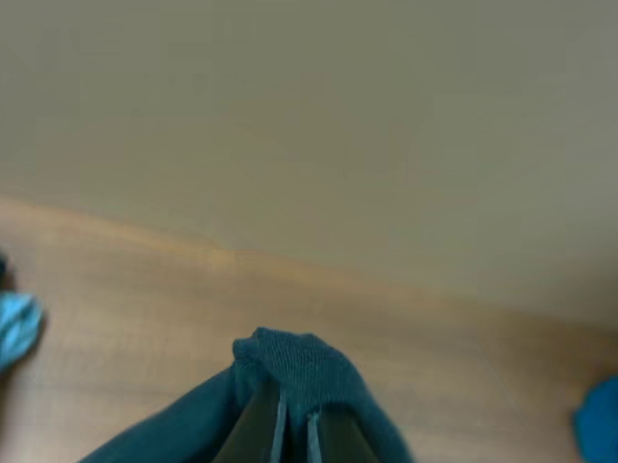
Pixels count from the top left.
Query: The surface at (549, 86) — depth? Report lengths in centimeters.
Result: From where the picture was taken, the surface at (549, 86) is about 47.8 cm away.
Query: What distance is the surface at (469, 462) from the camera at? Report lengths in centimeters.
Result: In camera coordinates, the surface at (469, 462) has a depth of 55.6 cm.
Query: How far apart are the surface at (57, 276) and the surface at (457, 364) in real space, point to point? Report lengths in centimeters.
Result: In the real scene, the surface at (57, 276) and the surface at (457, 364) are separated by 55.6 cm, point to point.
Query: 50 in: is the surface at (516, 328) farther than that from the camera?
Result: no
